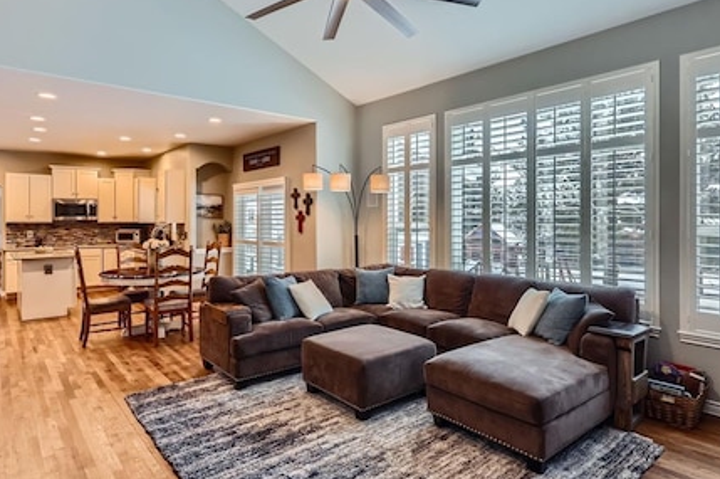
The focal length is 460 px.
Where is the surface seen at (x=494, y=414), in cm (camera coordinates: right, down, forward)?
(82, 106, 282)

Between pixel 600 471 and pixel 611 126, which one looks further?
pixel 611 126

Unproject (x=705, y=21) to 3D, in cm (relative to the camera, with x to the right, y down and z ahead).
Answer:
(266, -168, 342)

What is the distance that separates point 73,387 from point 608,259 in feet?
15.7

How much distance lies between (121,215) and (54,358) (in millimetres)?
5292

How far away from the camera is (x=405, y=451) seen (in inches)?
114

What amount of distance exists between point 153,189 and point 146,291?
4.25 meters

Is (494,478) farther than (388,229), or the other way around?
(388,229)

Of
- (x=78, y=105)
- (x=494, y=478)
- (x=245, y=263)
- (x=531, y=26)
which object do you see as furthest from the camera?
(x=245, y=263)

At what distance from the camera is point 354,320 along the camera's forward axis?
4635 mm

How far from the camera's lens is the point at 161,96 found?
16.2ft

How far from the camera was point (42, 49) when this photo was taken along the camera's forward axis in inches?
166

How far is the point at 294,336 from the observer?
4.23 meters

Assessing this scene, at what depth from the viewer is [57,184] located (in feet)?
29.0

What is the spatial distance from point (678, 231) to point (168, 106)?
17.5 ft

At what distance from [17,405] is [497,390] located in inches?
141

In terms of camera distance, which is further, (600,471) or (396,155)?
(396,155)

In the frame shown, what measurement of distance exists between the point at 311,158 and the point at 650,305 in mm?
4328

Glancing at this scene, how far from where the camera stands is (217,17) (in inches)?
203

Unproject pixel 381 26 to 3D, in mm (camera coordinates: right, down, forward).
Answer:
(231, -2222, 4686)

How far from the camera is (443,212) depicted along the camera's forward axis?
17.8ft

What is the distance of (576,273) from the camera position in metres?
4.21

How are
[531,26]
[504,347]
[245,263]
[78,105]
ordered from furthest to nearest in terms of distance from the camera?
[245,263]
[78,105]
[531,26]
[504,347]
